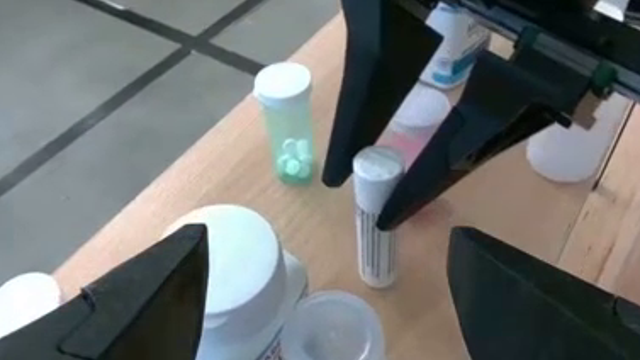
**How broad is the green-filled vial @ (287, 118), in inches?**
Approximately 0.9in.

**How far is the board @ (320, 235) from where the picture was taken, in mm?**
Approximately 265mm.

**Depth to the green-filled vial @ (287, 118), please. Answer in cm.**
Approximately 26.2cm.

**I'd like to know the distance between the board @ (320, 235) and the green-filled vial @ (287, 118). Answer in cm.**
Approximately 5.8cm.

